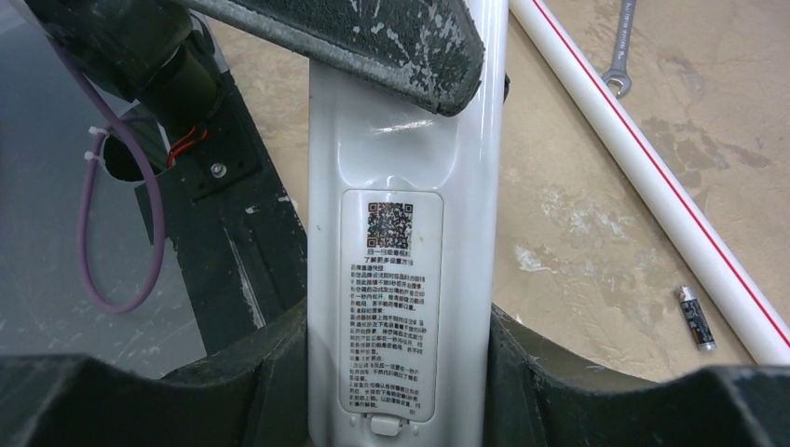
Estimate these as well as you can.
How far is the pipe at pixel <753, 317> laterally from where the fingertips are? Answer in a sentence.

Measured left/right from the fingertips, the pipe at pixel <753, 317> sits 21.8 centimeters to the right.

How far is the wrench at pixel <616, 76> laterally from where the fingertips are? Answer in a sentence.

Measured left/right from the fingertips, the wrench at pixel <616, 76> sits 18.5 centimeters to the right.

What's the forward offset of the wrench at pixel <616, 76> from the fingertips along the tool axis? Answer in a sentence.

Counting only the direction the gripper points, the wrench at pixel <616, 76> is ahead of the jaw tips by 24.6 centimeters.

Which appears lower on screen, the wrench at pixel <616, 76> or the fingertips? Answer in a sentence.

The fingertips are lower in the picture.

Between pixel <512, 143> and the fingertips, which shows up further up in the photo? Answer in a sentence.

Pixel <512, 143> is further up in the photo.

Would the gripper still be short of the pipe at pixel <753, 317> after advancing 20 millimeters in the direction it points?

yes

